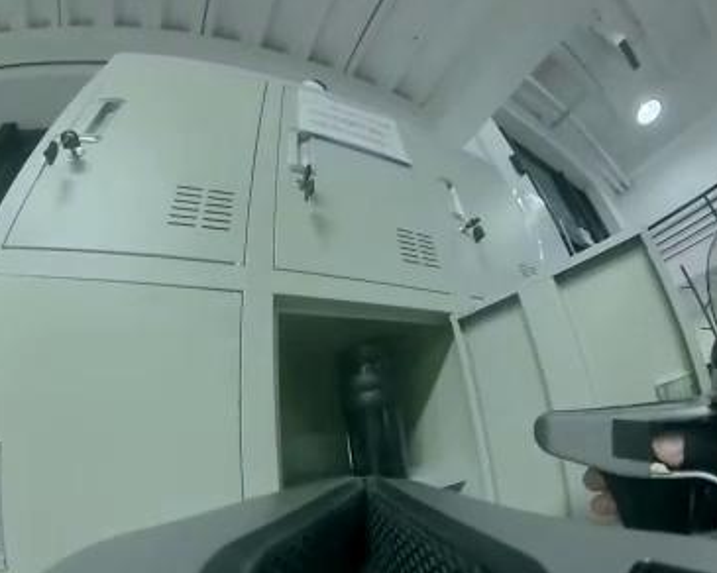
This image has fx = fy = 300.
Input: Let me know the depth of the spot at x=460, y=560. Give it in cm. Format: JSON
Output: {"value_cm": 5.0}
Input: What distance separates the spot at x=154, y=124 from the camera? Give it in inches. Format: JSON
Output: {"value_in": 14.1}
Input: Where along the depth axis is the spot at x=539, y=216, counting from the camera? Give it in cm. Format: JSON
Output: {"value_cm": 99.2}
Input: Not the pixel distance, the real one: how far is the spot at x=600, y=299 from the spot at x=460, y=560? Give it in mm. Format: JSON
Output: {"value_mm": 328}
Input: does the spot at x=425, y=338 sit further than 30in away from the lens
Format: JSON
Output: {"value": false}
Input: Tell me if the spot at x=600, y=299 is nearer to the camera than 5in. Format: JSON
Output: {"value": false}
